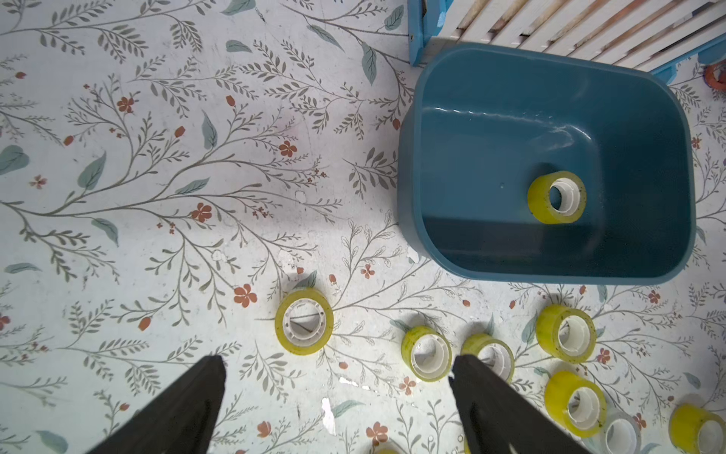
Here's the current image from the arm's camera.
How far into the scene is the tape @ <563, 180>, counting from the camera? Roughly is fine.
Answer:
approximately 0.25 metres
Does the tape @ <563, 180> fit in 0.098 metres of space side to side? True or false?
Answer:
true
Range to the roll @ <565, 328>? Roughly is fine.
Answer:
approximately 0.25 metres
